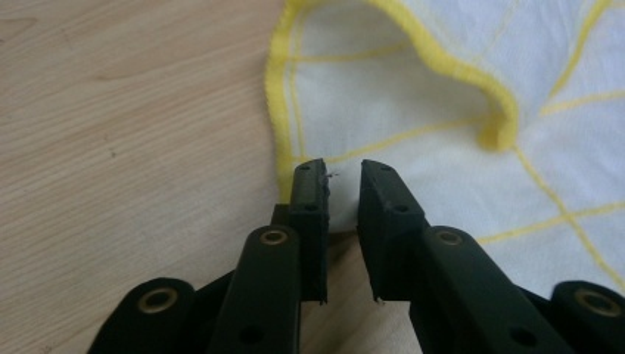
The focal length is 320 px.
> Tell me which of the surface at [606, 98] and the surface at [34, 270] sits nearer to the lens.
the surface at [34, 270]
> From where this photo was taken, how far away is the surface at [515, 99], in centimeters? Say it as you would aloud.
thirteen centimetres
> Estimate, in the real 3D scene, the distance from the cloth at [442, 95] to the surface at [83, 224]. Give it in centimeters. Say it as you would aloud.
fifteen centimetres
> Determine whether the cloth at [442, 95] is located at a distance greater than 30 centimetres from the camera. Write 1 for yes and 0 for no.
0
> Give me the range from the camera to the surface at [83, 224]. Give it in centimeters. Say it as you would aloud.
twelve centimetres
> What's the camera depth reading for the surface at [417, 183], in centimeters? Say it as you would aloud.
twelve centimetres
> What's the straight distance from the surface at [606, 98] over to the surface at [355, 286], in centimeters? Say it as you would aloud.
thirteen centimetres
> Between the surface at [34, 270] and the surface at [417, 183], how far is it, in centimeters? Say it as you would aloud.
fourteen centimetres
